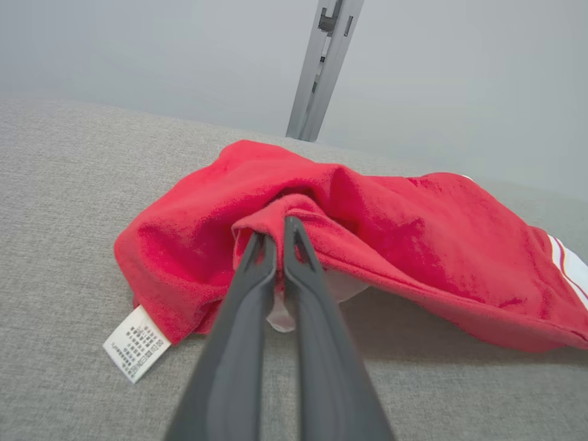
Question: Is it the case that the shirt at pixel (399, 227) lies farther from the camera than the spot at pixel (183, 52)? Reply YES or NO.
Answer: NO

